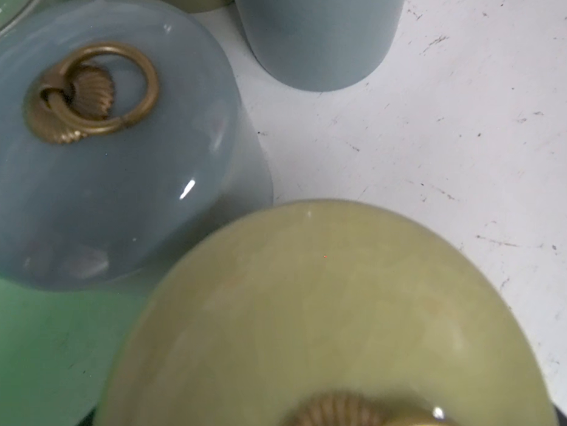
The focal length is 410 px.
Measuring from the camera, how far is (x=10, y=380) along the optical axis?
18.7 centimetres

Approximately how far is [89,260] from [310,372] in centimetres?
6.1

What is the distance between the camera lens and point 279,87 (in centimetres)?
20.3

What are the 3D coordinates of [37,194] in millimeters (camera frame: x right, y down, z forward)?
(-56, -5, 102)

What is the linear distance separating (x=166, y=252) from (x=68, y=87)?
4.3 cm

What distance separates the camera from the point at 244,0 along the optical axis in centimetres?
15.7

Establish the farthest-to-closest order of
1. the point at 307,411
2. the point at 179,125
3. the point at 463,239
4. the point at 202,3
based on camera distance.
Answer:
the point at 202,3 > the point at 463,239 > the point at 179,125 > the point at 307,411

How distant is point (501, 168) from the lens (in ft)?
0.59

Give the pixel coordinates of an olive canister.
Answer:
(318, 340)

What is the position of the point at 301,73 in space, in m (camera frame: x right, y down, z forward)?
(0.009, -0.061, 0.186)

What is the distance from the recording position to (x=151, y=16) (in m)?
0.11

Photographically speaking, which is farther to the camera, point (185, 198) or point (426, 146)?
point (426, 146)

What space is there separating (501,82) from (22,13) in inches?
7.81

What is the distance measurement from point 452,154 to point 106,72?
14.8 centimetres

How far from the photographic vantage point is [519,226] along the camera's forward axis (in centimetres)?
17.5

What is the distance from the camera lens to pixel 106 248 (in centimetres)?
10.3

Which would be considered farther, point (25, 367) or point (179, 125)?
point (25, 367)

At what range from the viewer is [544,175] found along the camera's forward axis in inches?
7.02
